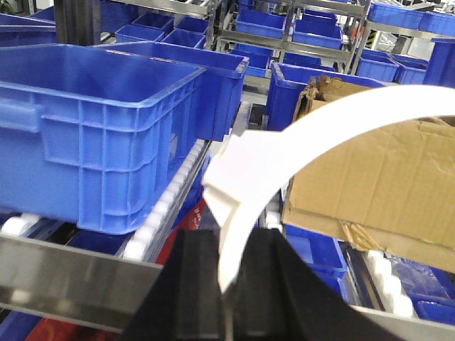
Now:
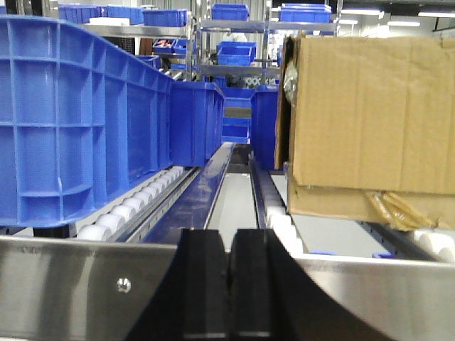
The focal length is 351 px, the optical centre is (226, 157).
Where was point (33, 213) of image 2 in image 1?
[109, 223]
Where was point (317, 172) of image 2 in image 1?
[306, 202]
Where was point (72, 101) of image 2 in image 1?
[139, 150]
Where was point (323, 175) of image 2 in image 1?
[311, 204]
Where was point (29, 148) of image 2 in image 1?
[110, 182]
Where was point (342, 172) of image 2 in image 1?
[324, 205]
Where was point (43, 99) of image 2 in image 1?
[122, 153]
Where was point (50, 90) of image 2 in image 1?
[127, 147]
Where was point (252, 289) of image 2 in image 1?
on the gripper
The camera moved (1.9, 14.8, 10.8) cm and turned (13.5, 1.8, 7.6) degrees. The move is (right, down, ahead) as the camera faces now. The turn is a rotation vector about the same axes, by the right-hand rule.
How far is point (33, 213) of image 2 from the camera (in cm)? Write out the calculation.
Same point in image 1: (109, 223)
Lens distortion: small
Without the rotation = (109, 223) rotated by (-13.5, -1.8, -7.6) degrees = (103, 333)
Parallax in y = 333 - 213 = 120 px
Pixels from centre = 333 - 157 = 176 px
Depth = (focal length * move down - pixels from centre * move ahead) / parallax = (351 * 14.8 - 176 * 10.8) / 120 = (5194.8 - 1900.8) / 120 = 3294 / 120 = 27.4 cm
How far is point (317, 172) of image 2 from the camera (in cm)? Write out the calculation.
Same point in image 1: (306, 202)
Lens distortion: small
Without the rotation = (306, 202) rotated by (-13.5, -1.8, -7.6) degrees = (310, 278)
Parallax in y = 278 - 172 = 106 px
Pixels from centre = 278 - 157 = 121 px
Depth = (focal length * move down - pixels from centre * move ahead) / parallax = (351 * 14.8 - 121 * 10.8) / 106 = (5194.8 - 1306.8) / 106 = 3888 / 106 = 36.7 cm
